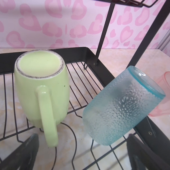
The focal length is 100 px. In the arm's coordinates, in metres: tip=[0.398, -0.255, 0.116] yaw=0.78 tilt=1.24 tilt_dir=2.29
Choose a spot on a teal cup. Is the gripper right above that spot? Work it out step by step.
Teal cup: pixel (118, 105)
Spot straight below the gripper: (69, 159)
Error right in the picture ≈ 0.053 m
Error up in the picture ≈ 0.042 m
Picture right, in the arm's axes = (cos(yaw), sin(yaw)) = (cos(0.78), sin(0.78)) = (0.711, 0.703)
Picture up, in the arm's axes = (-sin(yaw), cos(yaw)) = (-0.703, 0.711)
Move = error right * picture right + error up * picture up = 0.053 * (0.711, 0.703) + 0.042 * (-0.703, 0.711) = (0.008, 0.067) m
New position = tip + move = (0.398, -0.255) + (0.008, 0.067) = (0.406, -0.188) m
Length of the move = sqrt(0.008^2 + 0.067^2) = 0.067 m
Lined up (within 0.02 m)? 0.067 >= 0.02, so no
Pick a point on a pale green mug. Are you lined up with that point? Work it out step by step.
Pale green mug: pixel (40, 88)
Spot straight below the gripper: (69, 159)
Error right in the picture ≈ -0.048 m
Error up in the picture ≈ 0.042 m
Picture right, in the arm's axes = (cos(yaw), sin(yaw)) = (cos(0.78), sin(0.78)) = (0.711, 0.703)
Picture up, in the arm's axes = (-sin(yaw), cos(yaw)) = (-0.703, 0.711)
Move = error right * picture right + error up * picture up = -0.048 * (0.711, 0.703) + 0.042 * (-0.703, 0.711) = (-0.064, -0.004) m
New position = tip + move = (0.398, -0.255) + (-0.064, -0.004) = (0.334, -0.259) m
Length of the move = sqrt((-0.064)^2 + (-0.004)^2) = 0.064 m
Lined up (within 0.02 m)? 0.064 >= 0.02, so no
